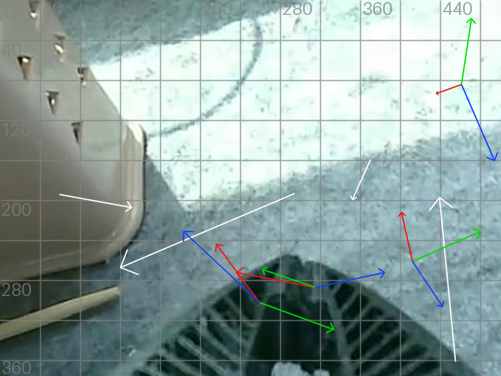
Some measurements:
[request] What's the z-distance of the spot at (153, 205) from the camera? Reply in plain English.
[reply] The depth is 0.266 metres.
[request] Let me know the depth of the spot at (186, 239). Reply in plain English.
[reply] Looks like 0.252 metres.
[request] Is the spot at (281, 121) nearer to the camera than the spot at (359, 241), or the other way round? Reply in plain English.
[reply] Looks like the spot at (359, 241).
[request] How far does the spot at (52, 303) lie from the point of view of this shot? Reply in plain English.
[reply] I'd say 0.253 metres.
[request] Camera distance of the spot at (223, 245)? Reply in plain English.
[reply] It's roughly 0.246 metres from the lens.
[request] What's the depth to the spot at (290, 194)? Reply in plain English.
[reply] 0.250 metres.
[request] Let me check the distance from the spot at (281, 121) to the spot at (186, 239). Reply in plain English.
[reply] Looks like 0.062 metres.
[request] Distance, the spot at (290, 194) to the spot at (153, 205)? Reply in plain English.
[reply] It's about 0.055 metres.
